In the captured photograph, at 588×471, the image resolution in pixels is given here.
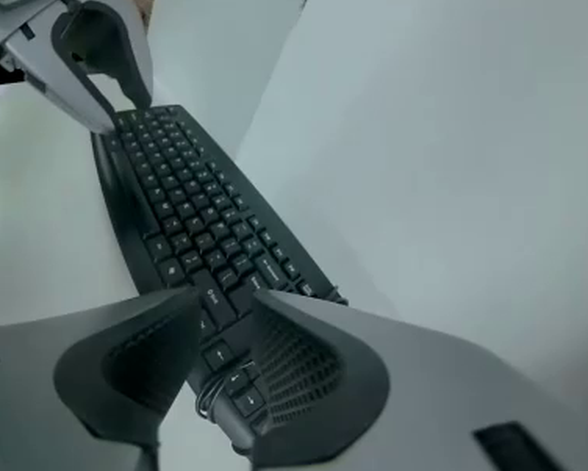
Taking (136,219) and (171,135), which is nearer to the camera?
(136,219)

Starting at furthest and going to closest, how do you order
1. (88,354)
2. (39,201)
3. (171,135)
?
(171,135) > (39,201) > (88,354)

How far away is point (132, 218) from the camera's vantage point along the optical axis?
18.9 cm

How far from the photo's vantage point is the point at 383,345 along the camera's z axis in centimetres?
7.3

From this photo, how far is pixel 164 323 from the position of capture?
8.7 cm

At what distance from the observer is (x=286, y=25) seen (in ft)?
0.57

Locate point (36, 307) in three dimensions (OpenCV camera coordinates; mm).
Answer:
(-217, 84, 137)

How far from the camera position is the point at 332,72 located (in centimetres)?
19.8

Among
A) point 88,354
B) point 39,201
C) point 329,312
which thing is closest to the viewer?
point 88,354

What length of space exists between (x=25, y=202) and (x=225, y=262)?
0.756ft

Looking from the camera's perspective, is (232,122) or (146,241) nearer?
(146,241)

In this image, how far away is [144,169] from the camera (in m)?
0.21

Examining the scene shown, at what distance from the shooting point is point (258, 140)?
0.28 metres

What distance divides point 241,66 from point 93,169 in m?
0.23

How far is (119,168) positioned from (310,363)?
9.80 inches

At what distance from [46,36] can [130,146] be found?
0.17 meters

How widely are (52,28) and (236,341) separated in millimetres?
263

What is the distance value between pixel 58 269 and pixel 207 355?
0.529ft

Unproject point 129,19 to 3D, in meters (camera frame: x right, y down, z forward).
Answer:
(-0.122, -0.163, 0.102)

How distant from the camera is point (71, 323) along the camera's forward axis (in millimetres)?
57

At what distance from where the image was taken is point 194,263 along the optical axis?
0.20 metres

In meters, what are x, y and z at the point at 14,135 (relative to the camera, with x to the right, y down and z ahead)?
(-0.355, -0.105, 0.151)

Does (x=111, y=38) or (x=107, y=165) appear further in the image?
(x=107, y=165)
